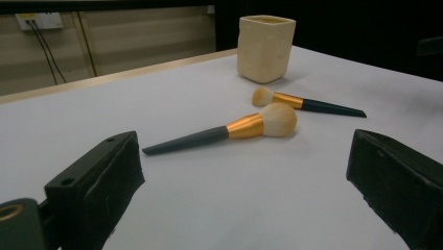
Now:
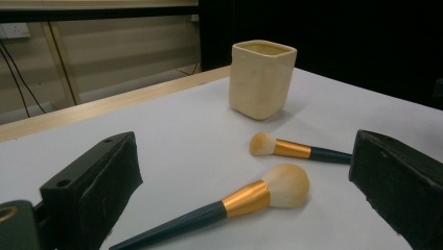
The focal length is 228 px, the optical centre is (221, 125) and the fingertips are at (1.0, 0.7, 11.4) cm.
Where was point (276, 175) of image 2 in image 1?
[269, 108]
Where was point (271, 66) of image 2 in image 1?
[271, 33]
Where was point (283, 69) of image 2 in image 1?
[283, 36]
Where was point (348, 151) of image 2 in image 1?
[338, 106]
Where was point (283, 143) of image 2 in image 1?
[280, 95]
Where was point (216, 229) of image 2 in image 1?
[219, 146]
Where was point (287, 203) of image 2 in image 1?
[277, 131]
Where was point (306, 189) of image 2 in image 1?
[294, 121]
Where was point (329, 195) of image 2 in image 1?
[315, 132]
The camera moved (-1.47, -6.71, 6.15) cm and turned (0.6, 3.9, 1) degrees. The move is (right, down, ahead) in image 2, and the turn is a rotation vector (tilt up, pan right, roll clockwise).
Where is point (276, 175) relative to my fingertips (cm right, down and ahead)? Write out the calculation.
Match in image 1: (269, 108)
Lens distortion: small
Corrected for the turn = (269, 108) rotated by (-0.6, -3.9, -1) degrees = (253, 110)
Parallax in y = 110 − 175 = -65 px
Pixels from centre = 110 − 125 = -15 px
Depth = (focal length × move down − pixels from centre × move ahead) ÷ parallax = (228 × (-6.71) − (-15) × 6.15) ÷ (-65) = (-1529.88 − (-92.25)) ÷ (-65) = -1437.63 ÷ (-65) = 22.1 cm
Right of the camera = (x − centre x) × depth ÷ focal length = (276 − 221) × 22.1 ÷ 228 = 5.3 cm
Down from the camera = (y − centre y) × depth ÷ focal length = (175 − 125) × 22.1 ÷ 228 = 4.8 cm
Offset = (right, down, depth) − fingertips = (5.3, 4.8, 22.1) − (1.0, 0.7, 11.4) = (4.3, 4.1, 10.7) cm
Between the fingers? no
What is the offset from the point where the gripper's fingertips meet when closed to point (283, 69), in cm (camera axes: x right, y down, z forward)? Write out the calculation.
Match in image 1: (283, 36)
Lens distortion: small
Corrected for the turn = (283, 36) rotated by (-0.6, -3.9, -1) degrees = (265, 39)
Parallax in y = 39 − 69 = -30 px
Pixels from centre = 39 − 125 = -86 px
Depth = (focal length × move down − pixels from centre × move ahead) ÷ parallax = (228 × (-6.71) − (-86) × 6.15) ÷ (-30) = (-1529.88 − (-528.9)) ÷ (-30) = -1000.98 ÷ (-30) = 33.4 cm
Right of the camera = (x − centre x) × depth ÷ focal length = (283 − 221) × 33.4 ÷ 228 = 9.1 cm
Down from the camera = (y − centre y) × depth ÷ focal length = (69 − 125) × 33.4 ÷ 228 = -8.2 cm
Offset = (right, down, depth) − fingertips = (9.1, -8.2, 33.4) − (1.0, 0.7, 11.4) = (8.1, -8.9, 22.0) cm
Between the fingers? no
